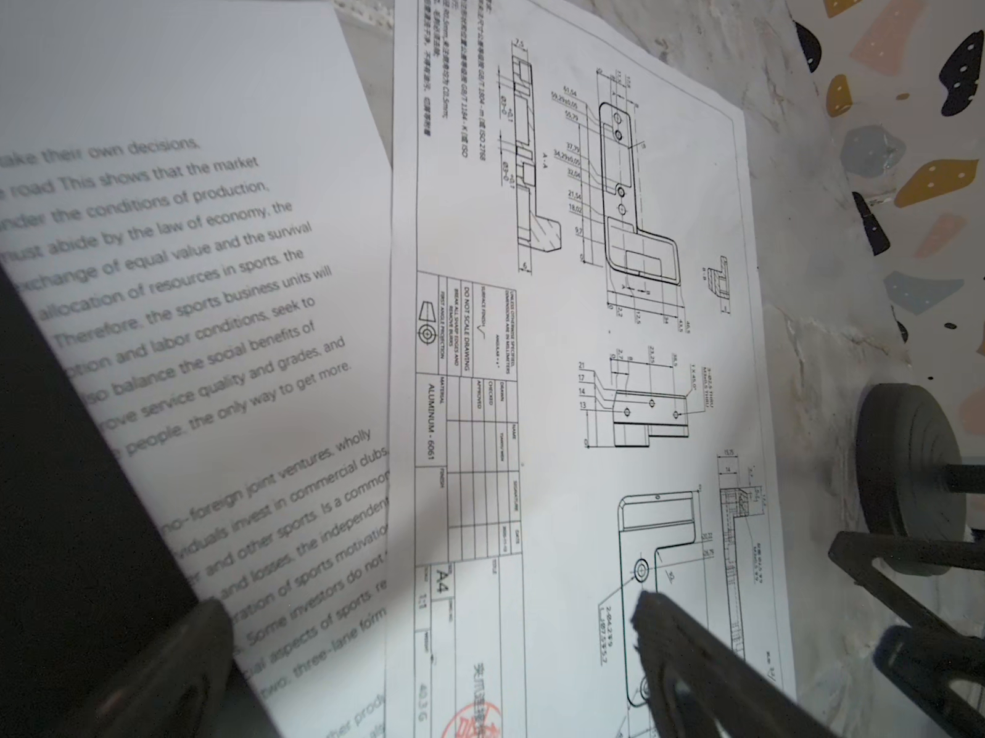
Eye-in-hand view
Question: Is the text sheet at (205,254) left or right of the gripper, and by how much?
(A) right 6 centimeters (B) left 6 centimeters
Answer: (B)

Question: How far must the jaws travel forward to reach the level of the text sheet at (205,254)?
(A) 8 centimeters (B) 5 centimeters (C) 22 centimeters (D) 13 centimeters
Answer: (B)

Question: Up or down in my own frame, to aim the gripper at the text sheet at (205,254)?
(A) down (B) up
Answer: (B)

